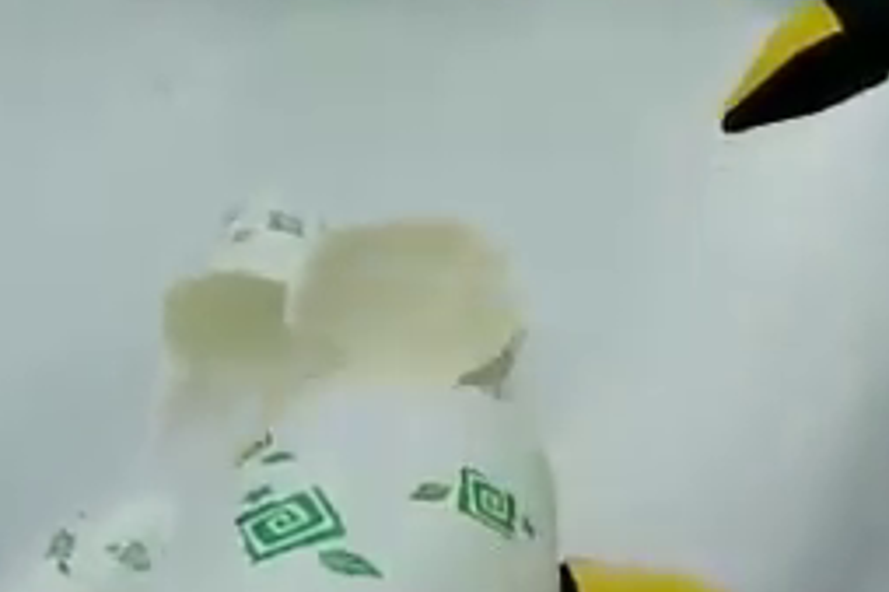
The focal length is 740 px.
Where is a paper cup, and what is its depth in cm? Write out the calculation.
Position in the image: (400, 303)
Edge pixels: (296, 288), (516, 310)
Size in pixels = sqrt((516 - 296)^2 + (310 - 288)^2) = 221 px
True size ≈ 7.3 cm
Distance from the camera = focal length * true size / size in pixels = 740 * 7.3 / 221 = 24.4 cm
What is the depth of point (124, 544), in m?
0.19
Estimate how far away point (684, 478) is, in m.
0.29
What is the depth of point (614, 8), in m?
0.63
